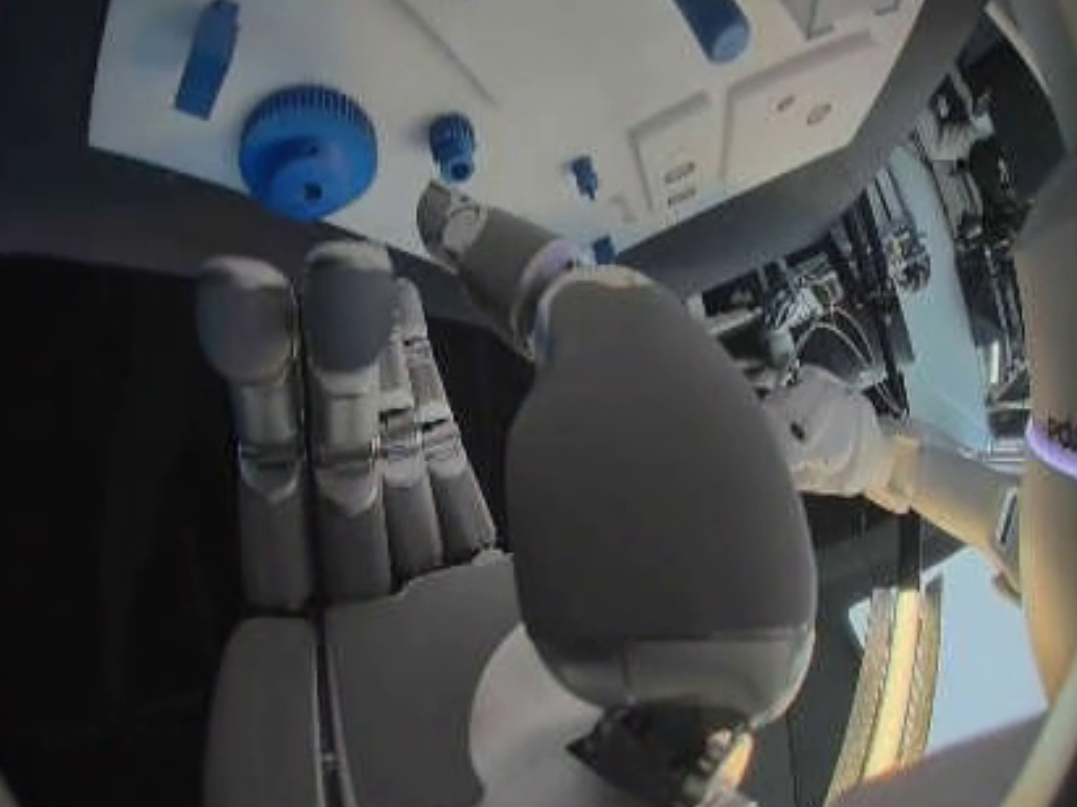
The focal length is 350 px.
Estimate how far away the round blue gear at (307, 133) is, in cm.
12.4
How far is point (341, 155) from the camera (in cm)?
12.9
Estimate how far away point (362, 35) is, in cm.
9.9
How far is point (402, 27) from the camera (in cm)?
10.2
